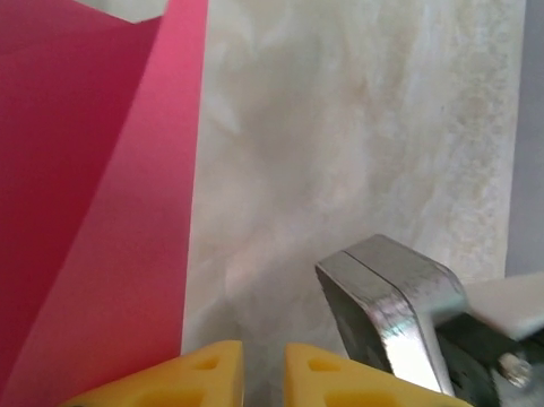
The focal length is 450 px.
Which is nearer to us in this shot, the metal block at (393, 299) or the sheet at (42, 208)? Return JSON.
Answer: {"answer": "sheet"}
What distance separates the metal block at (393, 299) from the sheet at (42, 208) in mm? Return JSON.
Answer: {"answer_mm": 72}
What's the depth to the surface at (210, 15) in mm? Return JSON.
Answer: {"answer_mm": 119}
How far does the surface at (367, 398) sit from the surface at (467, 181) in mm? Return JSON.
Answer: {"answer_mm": 322}
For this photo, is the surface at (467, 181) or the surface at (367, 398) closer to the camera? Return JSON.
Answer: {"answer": "surface at (367, 398)"}
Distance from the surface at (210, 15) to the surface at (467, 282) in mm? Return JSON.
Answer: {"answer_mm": 363}
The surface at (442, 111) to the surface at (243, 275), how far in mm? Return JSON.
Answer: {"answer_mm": 203}
